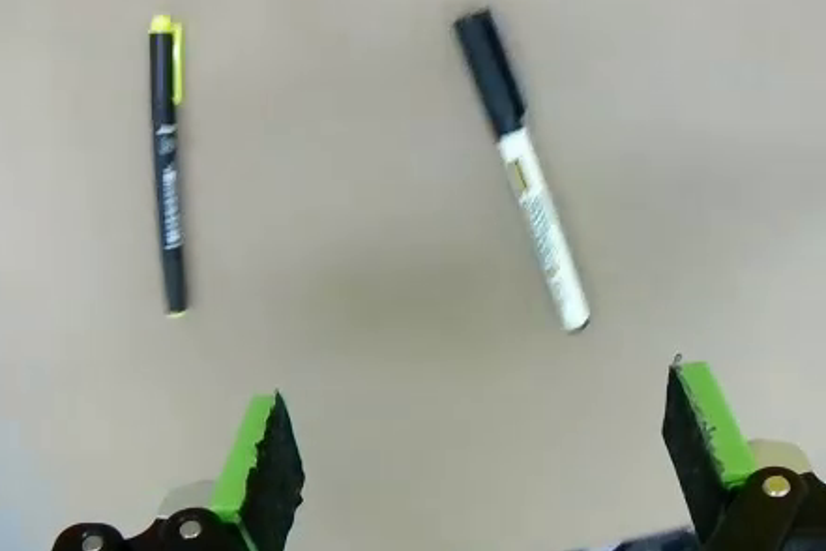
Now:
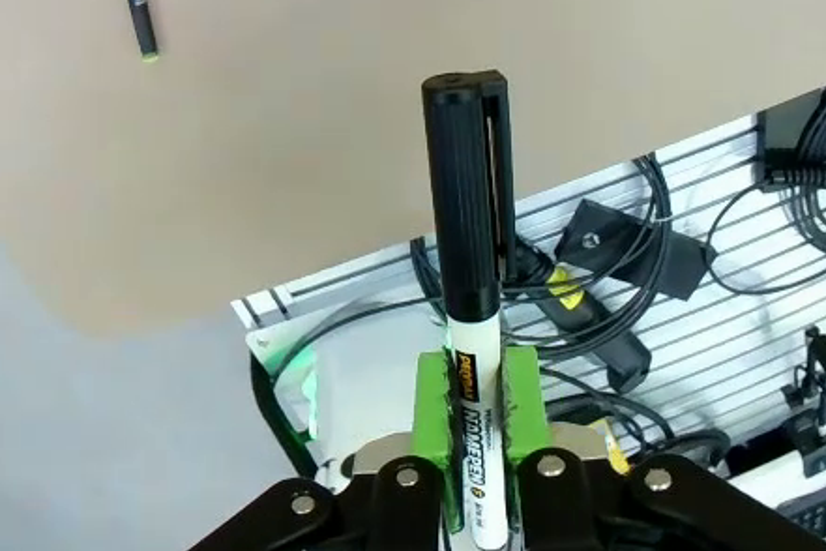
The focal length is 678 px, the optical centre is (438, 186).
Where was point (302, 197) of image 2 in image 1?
[334, 505]
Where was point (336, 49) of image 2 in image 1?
[404, 353]
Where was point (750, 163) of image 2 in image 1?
out of view
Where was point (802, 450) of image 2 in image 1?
out of view
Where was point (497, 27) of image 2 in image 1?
[607, 355]
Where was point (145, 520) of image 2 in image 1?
out of view
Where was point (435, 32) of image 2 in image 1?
[530, 353]
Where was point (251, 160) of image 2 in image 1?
hidden
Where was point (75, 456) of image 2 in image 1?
out of view
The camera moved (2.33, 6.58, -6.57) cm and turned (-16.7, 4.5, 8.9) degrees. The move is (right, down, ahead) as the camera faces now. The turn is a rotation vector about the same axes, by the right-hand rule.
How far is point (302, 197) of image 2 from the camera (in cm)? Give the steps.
Match in image 1: (334, 505)
Lens distortion: too large to triangulate
Estimated depth ≈ 40.9 cm
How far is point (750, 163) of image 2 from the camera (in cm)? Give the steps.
Match in image 1: out of view, so can't triangulate
Estimated depth ≈ 57.9 cm
